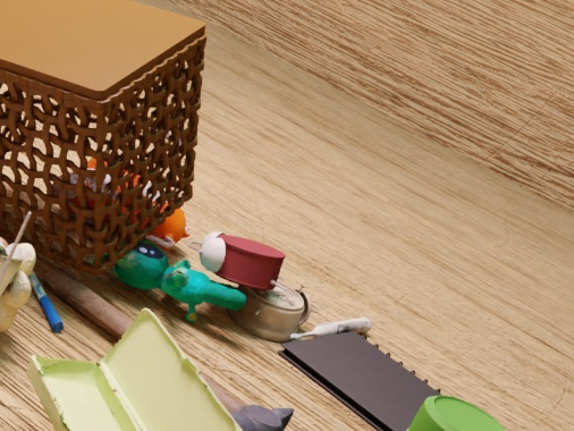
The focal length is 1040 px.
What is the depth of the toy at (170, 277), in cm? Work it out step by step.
Endpoints: (130, 251), (237, 310)
True span ≈ 14.3 cm
Span in the image = √((237 - 130)² + (310 - 251)²) = 122 px
Distance = focal length × true span / span in the image = 1040 × 14.3 / 122 = 121.9 cm
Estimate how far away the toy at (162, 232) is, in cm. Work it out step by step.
Endpoints: (85, 167), (186, 224)
True span ≈ 14.9 cm
Span in the image = √((186 - 85)² + (224 - 167)²) = 116 px
Distance = focal length × true span / span in the image = 1040 × 14.9 / 116 = 133.6 cm
